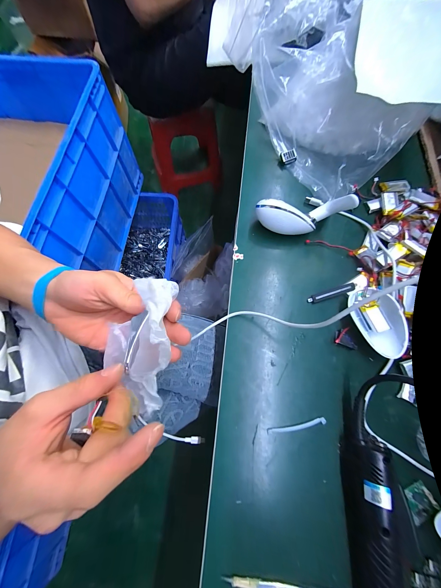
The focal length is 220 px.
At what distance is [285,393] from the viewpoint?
10.07 inches

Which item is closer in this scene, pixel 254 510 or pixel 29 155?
pixel 254 510

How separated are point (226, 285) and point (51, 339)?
1.703ft

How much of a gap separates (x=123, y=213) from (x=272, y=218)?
65.2 cm

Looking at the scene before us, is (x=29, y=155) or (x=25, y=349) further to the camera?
(x=29, y=155)

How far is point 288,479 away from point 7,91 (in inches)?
43.06

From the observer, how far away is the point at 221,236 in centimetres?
114.3

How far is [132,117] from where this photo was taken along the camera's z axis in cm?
129.0

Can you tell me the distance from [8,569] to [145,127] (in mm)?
1833

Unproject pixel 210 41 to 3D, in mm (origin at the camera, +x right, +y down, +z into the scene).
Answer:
(-21, -551, 471)

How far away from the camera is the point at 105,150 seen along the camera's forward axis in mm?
604

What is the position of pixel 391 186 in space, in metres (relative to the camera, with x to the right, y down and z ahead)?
(0.258, -0.163, 0.326)

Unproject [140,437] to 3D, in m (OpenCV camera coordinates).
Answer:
(-0.049, 0.088, 0.133)

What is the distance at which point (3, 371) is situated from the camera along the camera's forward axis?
239mm

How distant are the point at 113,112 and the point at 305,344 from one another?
0.818 m

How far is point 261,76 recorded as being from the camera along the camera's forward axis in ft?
1.101

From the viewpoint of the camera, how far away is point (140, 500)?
83.5 centimetres

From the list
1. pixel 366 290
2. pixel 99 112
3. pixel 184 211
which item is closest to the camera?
pixel 366 290

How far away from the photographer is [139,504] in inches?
32.53

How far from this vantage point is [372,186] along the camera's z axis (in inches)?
12.88

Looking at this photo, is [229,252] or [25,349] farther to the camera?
[229,252]

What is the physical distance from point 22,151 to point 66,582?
145.7 cm

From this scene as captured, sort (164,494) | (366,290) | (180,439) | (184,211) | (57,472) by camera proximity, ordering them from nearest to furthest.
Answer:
(57,472)
(366,290)
(180,439)
(164,494)
(184,211)
